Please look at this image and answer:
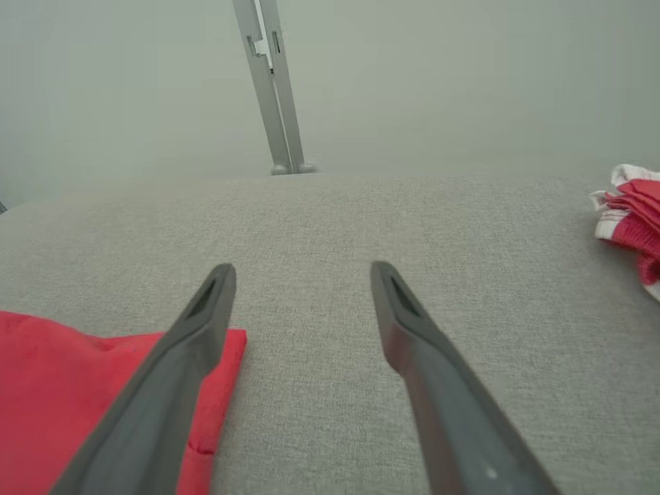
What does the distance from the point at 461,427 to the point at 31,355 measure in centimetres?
27.4

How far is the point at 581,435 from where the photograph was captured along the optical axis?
7.18 inches

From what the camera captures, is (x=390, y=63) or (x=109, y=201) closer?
(x=109, y=201)

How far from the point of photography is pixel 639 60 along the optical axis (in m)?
0.59

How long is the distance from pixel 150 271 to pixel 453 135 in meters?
0.62

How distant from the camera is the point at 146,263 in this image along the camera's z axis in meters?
0.33

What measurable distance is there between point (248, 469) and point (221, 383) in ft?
0.16

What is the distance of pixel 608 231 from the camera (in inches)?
10.09

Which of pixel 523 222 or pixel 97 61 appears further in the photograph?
pixel 97 61

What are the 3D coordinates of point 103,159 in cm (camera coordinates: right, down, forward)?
(-60.6, -23.8, 83.6)

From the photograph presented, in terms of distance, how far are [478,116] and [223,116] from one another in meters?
0.52

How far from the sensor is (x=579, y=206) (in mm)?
323

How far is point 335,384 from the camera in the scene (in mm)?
213

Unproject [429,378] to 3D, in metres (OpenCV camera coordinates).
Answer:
(0.021, 0.028, 0.076)

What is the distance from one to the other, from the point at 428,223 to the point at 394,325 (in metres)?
0.25

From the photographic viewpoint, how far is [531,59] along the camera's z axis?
23.76 inches

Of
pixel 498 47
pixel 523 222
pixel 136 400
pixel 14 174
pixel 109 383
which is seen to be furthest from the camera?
pixel 14 174

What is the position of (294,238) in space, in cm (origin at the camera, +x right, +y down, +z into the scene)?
(-3.4, -0.9, 32.7)

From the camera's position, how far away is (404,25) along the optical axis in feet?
1.94

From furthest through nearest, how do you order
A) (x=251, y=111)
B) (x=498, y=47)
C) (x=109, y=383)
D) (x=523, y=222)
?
(x=251, y=111)
(x=498, y=47)
(x=523, y=222)
(x=109, y=383)

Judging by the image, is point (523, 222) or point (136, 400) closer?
point (136, 400)

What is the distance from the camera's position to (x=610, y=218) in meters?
0.26

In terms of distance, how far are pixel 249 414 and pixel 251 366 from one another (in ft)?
0.10
